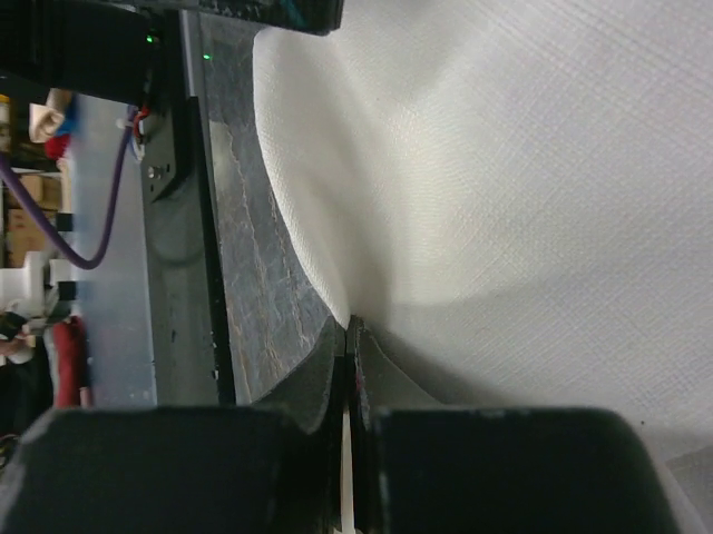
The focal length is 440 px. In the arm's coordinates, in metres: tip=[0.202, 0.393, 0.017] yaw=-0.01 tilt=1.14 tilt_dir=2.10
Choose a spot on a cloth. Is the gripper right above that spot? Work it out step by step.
Cloth: at (491, 167)
Spot straight below the gripper: (357, 327)
Gap right in the picture ≈ 0.053 m
Gap up in the picture ≈ 0.047 m
Picture right, in the arm's axes = (cos(yaw), sin(yaw)) = (cos(-0.01), sin(-0.01)) = (1.000, -0.010)
Picture up, in the arm's axes = (-sin(yaw), cos(yaw)) = (0.010, 1.000)
Move = gap right × picture right + gap up × picture up = 0.053 × (1.000, -0.010) + 0.047 × (0.010, 1.000) = (0.053, 0.046) m
Target = tip + move = (0.202, 0.393) + (0.053, 0.046) = (0.255, 0.439) m
Distance to move = √(0.053² + 0.046²) = 0.070 m
Lined up (within 0.02 m)? 0.070 ≥ 0.02, so no
